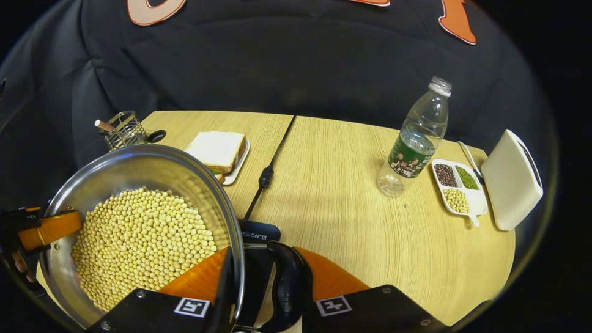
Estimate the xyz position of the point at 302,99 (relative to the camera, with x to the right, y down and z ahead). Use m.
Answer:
(0.026, -0.221, 0.557)

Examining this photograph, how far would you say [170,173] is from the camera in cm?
17.9

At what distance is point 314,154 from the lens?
43.5 centimetres

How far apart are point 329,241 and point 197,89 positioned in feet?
1.971

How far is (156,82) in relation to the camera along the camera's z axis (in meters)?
0.496

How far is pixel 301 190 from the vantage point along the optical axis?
1.188 ft

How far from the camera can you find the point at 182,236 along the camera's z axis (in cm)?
16.7

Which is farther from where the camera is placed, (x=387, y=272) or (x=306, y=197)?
(x=306, y=197)

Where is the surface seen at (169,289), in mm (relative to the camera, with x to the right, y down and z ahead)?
(-58, 68, 65)

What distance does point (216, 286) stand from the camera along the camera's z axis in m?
0.078

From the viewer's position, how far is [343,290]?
3.16 inches

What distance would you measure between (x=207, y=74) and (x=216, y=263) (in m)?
0.590

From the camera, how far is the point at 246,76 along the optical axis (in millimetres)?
507

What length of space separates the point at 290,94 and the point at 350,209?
1.298ft

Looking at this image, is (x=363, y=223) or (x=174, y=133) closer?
(x=363, y=223)

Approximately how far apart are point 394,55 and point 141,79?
0.778m

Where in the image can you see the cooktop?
[259, 231]

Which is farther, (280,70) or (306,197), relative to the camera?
(280,70)
